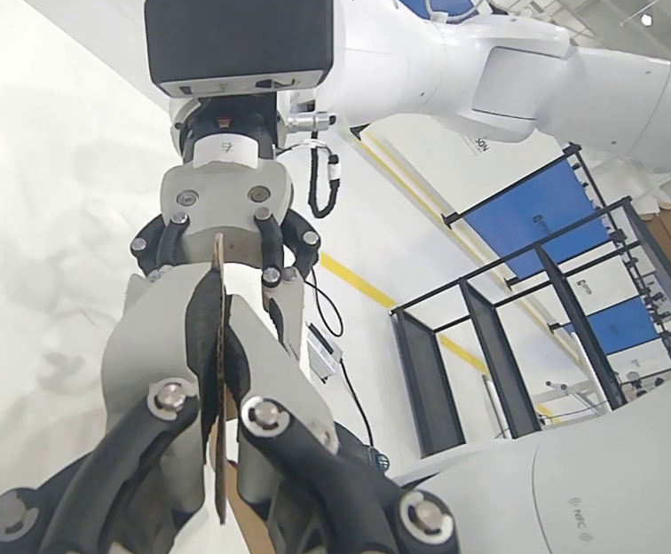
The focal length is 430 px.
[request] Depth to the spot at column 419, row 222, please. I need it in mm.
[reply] 3553 mm
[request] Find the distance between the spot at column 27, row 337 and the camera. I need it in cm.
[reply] 25.8 cm
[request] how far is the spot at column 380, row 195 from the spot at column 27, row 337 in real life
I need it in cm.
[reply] 303.2 cm
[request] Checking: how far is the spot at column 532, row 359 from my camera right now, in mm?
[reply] 3823 mm
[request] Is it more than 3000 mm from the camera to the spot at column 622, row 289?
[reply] yep
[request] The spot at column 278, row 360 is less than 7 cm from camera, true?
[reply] nope
